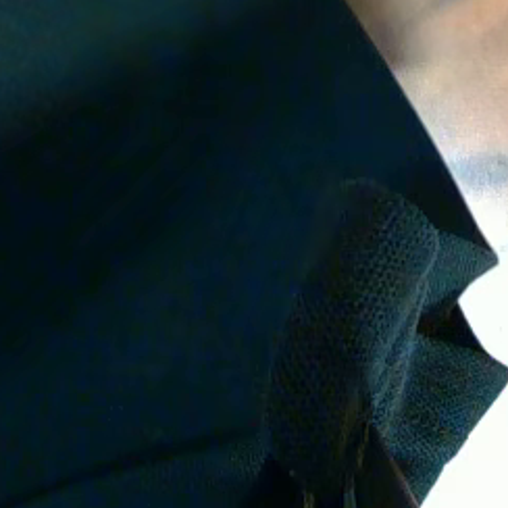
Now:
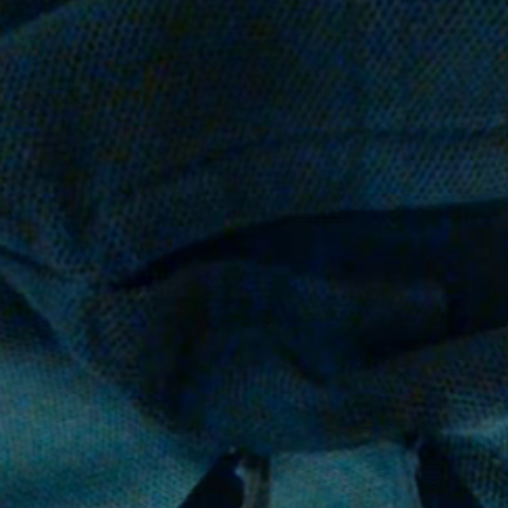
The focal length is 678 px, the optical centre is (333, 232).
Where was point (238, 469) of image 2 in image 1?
on the gripper
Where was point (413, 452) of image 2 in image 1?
on the gripper
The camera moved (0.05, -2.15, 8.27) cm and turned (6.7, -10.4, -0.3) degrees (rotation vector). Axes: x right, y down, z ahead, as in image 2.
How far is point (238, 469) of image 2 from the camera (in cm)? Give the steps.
In image 1: it moves with the camera, so can't triangulate
Estimated depth ≈ 7.8 cm
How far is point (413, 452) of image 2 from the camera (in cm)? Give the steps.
In image 1: it moves with the camera, so can't triangulate
Estimated depth ≈ 8.3 cm
